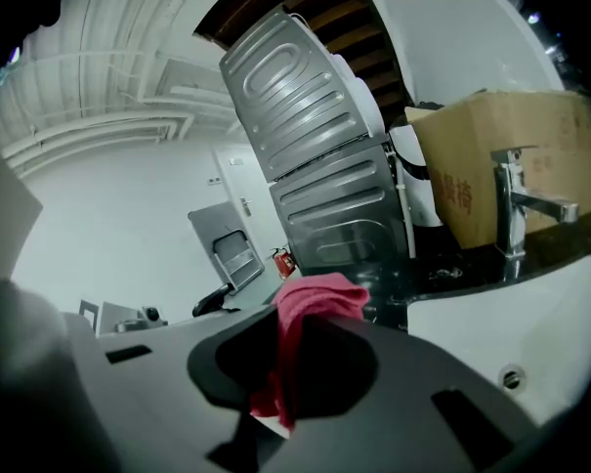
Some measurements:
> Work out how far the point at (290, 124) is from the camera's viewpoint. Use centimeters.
Approx. 49.3 centimeters.
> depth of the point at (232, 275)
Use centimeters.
Approx. 164.9 centimeters.
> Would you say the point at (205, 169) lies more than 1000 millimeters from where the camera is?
Yes.
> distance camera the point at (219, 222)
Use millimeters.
Approx. 1677 millimeters.
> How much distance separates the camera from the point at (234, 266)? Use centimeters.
Approx. 169.6 centimeters.
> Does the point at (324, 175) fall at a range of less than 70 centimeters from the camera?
Yes.
